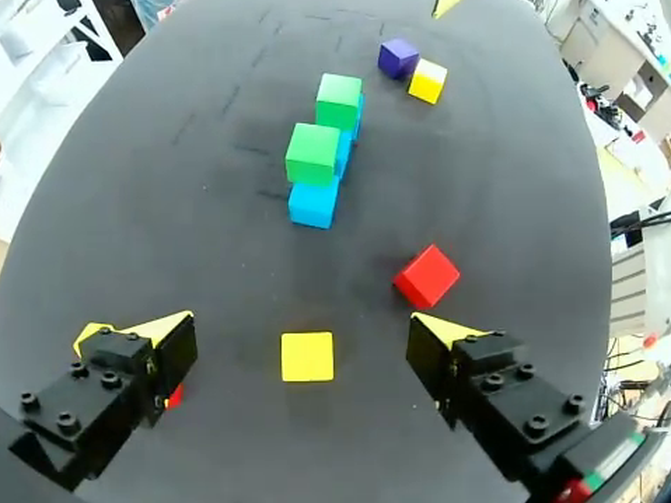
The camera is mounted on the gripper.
Operator: Hey, quick question: would the green cube seen at (310, 160) be narrow enough for the gripper if the fingers open to 2 in? Yes or no?
Robot: yes
Operator: If the purple cube seen at (397, 59) is the reference, is the green cube seen at (310, 160) farther from the camera or closer?
Robot: closer
Operator: In the camera image, is the purple cube seen at (397, 59) up or down from the yellow cube seen at (307, 353)?
Robot: up
